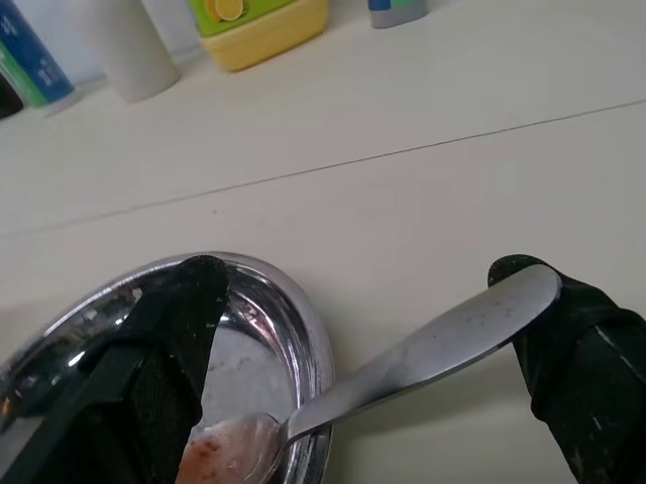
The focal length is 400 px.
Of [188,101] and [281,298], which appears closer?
[281,298]

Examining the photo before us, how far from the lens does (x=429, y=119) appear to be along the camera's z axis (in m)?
0.25

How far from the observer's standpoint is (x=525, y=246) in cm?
15.7

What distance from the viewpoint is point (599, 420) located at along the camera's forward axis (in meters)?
0.06

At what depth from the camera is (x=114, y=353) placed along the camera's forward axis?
0.06 m

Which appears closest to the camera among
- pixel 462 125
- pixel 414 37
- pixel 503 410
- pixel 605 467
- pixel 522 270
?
pixel 605 467

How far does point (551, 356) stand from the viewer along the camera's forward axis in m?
0.07

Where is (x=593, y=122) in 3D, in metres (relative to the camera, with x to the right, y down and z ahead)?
(0.140, -0.061, 0.201)

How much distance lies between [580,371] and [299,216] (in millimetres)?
164

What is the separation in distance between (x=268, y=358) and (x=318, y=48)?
362mm

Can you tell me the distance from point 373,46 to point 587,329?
364 mm

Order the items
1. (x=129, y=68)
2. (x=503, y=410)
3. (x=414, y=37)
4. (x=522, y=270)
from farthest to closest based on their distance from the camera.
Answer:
(x=129, y=68), (x=414, y=37), (x=503, y=410), (x=522, y=270)

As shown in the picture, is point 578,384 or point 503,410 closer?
point 578,384

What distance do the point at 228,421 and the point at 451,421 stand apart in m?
0.07

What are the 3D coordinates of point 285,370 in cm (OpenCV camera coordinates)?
(-1.1, 4.4, 13.6)

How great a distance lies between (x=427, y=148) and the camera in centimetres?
22.8

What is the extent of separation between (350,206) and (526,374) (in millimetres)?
139

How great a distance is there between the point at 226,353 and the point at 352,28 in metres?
0.40

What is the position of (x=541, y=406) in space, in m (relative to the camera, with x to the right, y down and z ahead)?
(0.044, 0.032, 0.077)

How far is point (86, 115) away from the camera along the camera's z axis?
498mm

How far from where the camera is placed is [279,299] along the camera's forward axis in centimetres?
13.8

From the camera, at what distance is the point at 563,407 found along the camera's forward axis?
0.07 meters
